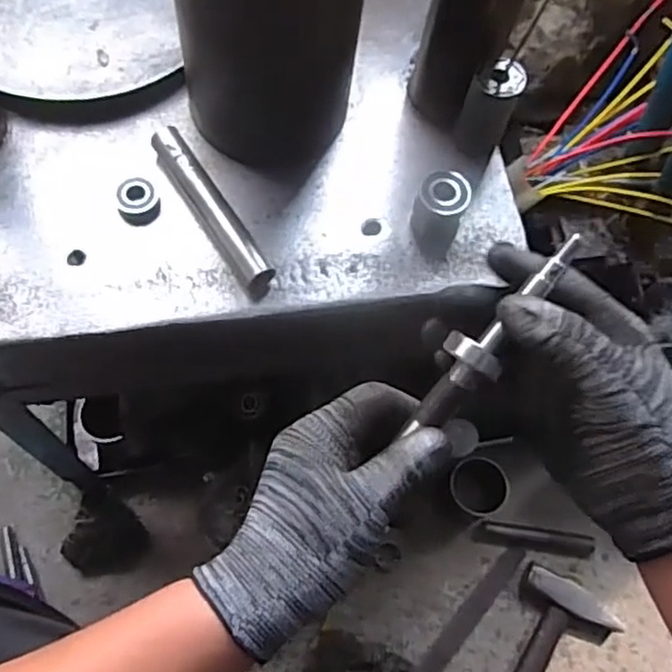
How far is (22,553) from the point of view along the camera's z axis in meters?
0.80

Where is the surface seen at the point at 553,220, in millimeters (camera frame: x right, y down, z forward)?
(204, -109, 655)

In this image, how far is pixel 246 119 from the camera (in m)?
0.49

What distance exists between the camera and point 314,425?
360mm

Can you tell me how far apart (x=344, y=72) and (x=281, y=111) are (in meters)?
0.06

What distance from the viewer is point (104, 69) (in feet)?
1.79

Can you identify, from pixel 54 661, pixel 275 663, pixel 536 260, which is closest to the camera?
pixel 54 661

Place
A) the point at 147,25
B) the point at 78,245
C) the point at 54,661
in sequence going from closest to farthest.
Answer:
the point at 54,661 < the point at 78,245 < the point at 147,25

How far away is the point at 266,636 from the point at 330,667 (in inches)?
20.25

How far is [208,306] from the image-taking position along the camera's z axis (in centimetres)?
49.5

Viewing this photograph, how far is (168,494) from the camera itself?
85.1 centimetres

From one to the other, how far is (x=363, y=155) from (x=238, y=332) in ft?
0.92

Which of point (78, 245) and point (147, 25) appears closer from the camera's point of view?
point (78, 245)

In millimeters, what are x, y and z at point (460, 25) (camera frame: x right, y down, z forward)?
(89, -225, 500)

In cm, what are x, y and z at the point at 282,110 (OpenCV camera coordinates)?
(-4.1, -16.7, 50.4)

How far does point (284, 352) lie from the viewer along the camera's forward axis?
79.2 centimetres

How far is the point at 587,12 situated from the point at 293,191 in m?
0.36

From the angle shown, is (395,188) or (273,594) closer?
(273,594)

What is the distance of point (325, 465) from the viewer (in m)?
0.35

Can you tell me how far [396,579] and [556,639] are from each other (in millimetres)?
198

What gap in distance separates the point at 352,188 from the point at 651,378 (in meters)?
0.30

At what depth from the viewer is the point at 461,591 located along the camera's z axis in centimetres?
84.7

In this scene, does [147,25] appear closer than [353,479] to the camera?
No
